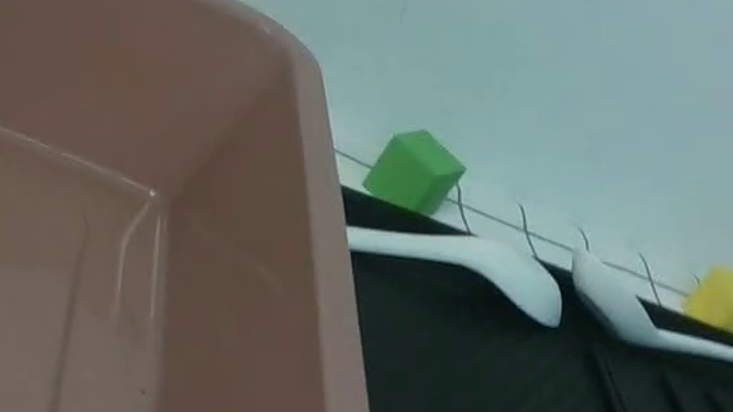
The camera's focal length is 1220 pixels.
The surface at (118, 195) appears at a camera distance of fifty-two centimetres.
The estimated distance from the surface at (118, 195) to the box at (289, 287) is fifteen centimetres.
Looking through the camera, the surface at (249, 122) is about fifty centimetres away.
Of the surface at (606, 119) and the surface at (308, 308), the one in front from the camera's view is the surface at (308, 308).
In camera coordinates, the surface at (81, 110) has a depth of fifty-one centimetres.
The distance between the lens and the box at (289, 287) is thirty-nine centimetres.
The image puts the surface at (168, 262) at a depth of fifty centimetres.
